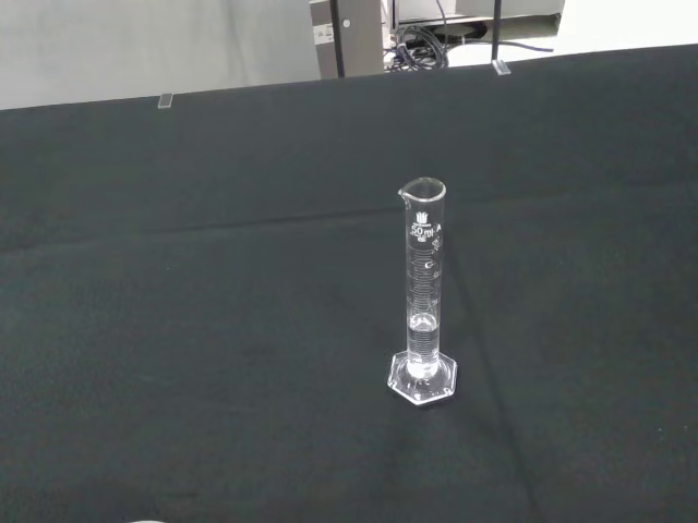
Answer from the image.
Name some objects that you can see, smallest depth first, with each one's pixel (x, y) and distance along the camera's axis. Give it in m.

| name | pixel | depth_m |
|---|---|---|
| clear glass graduated cylinder | [424, 197] | 0.448 |
| black cable bundle | [418, 48] | 2.610 |

